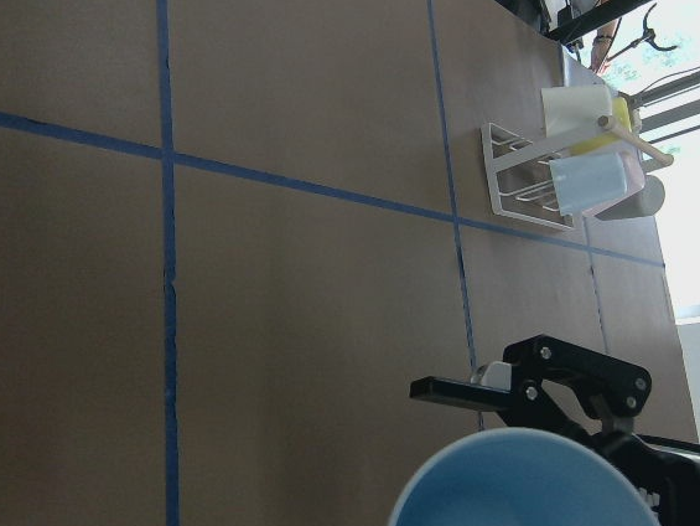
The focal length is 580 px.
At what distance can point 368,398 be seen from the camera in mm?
563

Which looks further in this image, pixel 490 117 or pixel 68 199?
pixel 490 117

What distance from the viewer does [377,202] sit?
2.075 feet

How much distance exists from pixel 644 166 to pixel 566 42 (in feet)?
1.489

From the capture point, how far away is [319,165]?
57.9cm

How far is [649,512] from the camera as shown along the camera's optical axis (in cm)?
21.3

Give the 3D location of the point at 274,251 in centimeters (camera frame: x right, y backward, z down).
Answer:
(-6.8, -51.7, -1.1)

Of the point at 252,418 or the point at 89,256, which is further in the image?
the point at 252,418

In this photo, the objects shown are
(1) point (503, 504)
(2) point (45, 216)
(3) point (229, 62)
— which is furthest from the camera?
(3) point (229, 62)

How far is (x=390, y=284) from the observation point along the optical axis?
62.1cm

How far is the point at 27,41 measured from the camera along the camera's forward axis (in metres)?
0.398

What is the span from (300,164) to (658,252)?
1.035m

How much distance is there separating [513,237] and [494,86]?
24.2cm

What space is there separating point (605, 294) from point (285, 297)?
0.722m

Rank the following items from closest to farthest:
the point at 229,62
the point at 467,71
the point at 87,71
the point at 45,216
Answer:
the point at 45,216, the point at 87,71, the point at 229,62, the point at 467,71

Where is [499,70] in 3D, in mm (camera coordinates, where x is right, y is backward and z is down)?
(236, -909, -304)

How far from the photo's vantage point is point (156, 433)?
0.408 meters

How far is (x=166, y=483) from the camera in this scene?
0.406 meters

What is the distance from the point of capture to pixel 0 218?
36.4 centimetres

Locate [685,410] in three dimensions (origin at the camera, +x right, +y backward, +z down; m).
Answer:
(0.702, -1.209, 0.307)

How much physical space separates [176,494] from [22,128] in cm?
27.3

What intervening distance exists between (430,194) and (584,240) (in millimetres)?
438
